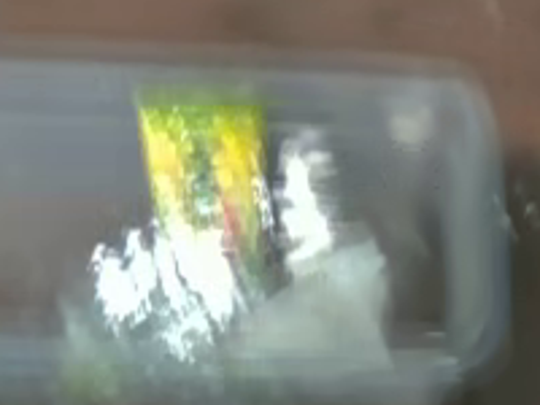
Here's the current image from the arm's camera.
**Question:** Where along the depth axis is the spot at (419,14), counting from the camera? Measure in meters. No need to be exact.
**Answer:** 0.53 m

**Question:** Where along the depth axis is the spot at (317,125), counting from the camera? Measure in meters. No need to be exact.
**Answer:** 0.40 m

**Question:** Where along the depth axis is the spot at (427,171), counting from the camera? Measure in meters. No need to be exact.
**Answer:** 0.42 m

**Question:** Where along the depth axis is the spot at (436,357), counting from the camera? Measure in meters. No need to be exact.
**Answer:** 0.32 m

**Question:** Where along the depth axis is the spot at (33,403), counting from the camera? Measure in meters. No need to be exact.
**Answer:** 0.41 m

**Question:** Where along the depth axis is the spot at (508,109), counting from the camera? Measure in meters. No need to be exact.
**Answer:** 0.49 m

**Question:** What is the depth value of the spot at (193,274)? Measure in meters. No need to be exact.
**Answer:** 0.41 m

**Question:** Length of the straight line joining the spot at (427,171) and the spot at (508,109)? Measure in meters. No need to be exact.
**Answer:** 0.10 m

